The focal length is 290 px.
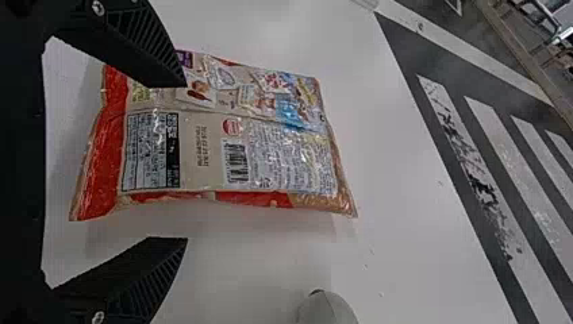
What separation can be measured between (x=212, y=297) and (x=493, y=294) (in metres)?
0.353

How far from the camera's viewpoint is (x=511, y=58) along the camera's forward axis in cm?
534.4

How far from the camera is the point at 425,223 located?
36.8 centimetres

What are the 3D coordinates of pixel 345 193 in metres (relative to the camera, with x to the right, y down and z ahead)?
(0.051, 0.031, 0.279)

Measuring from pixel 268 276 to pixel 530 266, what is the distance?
7.921 feet

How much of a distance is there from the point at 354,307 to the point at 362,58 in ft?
1.372

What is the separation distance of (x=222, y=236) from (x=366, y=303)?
5.74 inches

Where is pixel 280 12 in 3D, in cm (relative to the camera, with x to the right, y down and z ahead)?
(-1.7, -23.7, 46.8)

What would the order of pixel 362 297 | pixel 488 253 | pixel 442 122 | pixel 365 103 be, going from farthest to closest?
1. pixel 442 122
2. pixel 488 253
3. pixel 365 103
4. pixel 362 297

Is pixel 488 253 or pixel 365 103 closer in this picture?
pixel 365 103

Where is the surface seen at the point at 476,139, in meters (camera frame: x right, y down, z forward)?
(1.632, -0.186, 2.568)

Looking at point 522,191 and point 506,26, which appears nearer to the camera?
point 522,191

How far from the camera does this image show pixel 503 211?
214.4cm

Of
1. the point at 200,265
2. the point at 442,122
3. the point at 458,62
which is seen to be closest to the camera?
the point at 200,265

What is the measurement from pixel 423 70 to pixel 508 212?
1435 millimetres

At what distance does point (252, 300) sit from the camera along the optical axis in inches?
8.60

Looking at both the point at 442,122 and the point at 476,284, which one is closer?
the point at 476,284

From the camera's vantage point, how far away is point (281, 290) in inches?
9.19

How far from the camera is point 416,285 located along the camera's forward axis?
0.308 metres

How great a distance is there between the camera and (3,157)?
9.9 centimetres

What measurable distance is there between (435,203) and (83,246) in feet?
1.307

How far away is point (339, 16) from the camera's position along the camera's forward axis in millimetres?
572

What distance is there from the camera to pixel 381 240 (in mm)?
316
